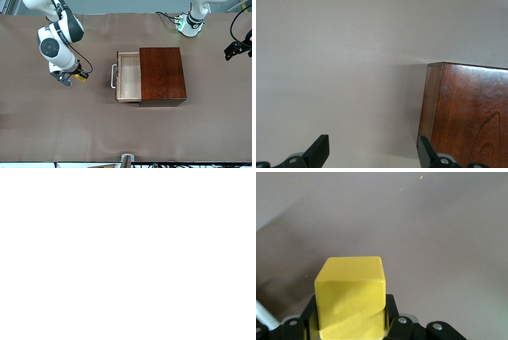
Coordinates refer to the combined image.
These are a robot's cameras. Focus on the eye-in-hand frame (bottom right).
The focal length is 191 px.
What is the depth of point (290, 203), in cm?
36.7
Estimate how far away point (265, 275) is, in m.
0.398
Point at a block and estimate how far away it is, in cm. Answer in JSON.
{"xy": [350, 297], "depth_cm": 13.6}
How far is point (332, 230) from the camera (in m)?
0.386
